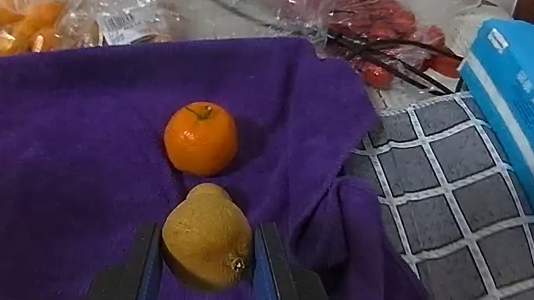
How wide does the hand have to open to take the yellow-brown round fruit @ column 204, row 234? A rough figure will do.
1 inch.
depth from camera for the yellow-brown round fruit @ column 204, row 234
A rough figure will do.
4 inches.
